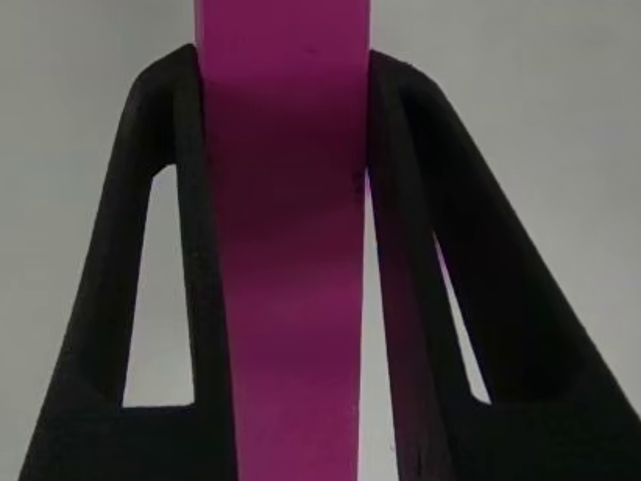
The photo places the point at (585, 258) at a depth of 9.1 inches.
The point at (379, 438) has a depth from the camera of 8.8 inches.
The straight-line distance between the point at (585, 258) and the point at (373, 370) is 2.1 inches.
In this image, the depth of the point at (13, 291) is roughly 7.9 inches.
